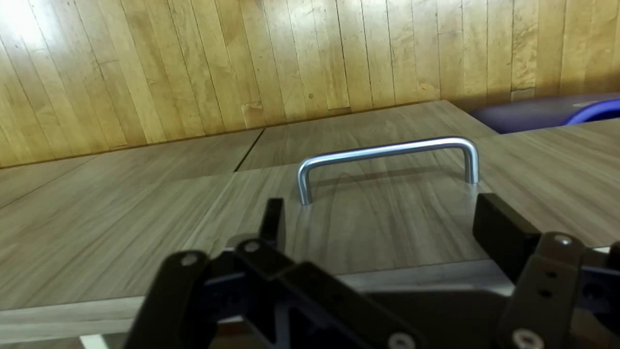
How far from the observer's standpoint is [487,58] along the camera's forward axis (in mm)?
852

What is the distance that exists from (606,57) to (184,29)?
1005mm

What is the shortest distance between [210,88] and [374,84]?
0.421 metres

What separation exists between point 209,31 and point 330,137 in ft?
1.378

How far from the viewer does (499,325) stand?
7.5cm

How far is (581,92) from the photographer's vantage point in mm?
874

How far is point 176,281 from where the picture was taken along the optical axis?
0.324 ft

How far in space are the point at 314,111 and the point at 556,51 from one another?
0.591 m

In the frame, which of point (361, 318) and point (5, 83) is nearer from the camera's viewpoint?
point (361, 318)

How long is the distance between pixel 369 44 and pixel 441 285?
76.5 cm

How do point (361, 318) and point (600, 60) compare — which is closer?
point (361, 318)

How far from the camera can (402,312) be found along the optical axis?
8.9cm

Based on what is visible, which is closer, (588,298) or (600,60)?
(588,298)

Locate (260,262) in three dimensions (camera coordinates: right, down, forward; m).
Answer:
(-0.016, 0.027, 0.108)

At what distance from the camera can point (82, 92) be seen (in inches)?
37.13

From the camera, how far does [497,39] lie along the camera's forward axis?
83.3cm

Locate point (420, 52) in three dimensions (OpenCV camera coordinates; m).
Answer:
(0.259, -0.294, 0.854)

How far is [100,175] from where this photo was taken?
689 millimetres

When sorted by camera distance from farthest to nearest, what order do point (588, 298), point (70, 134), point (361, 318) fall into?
point (70, 134) → point (588, 298) → point (361, 318)

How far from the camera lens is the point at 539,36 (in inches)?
32.51

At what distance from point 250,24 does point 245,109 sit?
20.8cm

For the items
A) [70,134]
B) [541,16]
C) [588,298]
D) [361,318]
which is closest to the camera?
[361,318]

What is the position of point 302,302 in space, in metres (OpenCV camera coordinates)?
(-0.002, 0.031, 0.086)
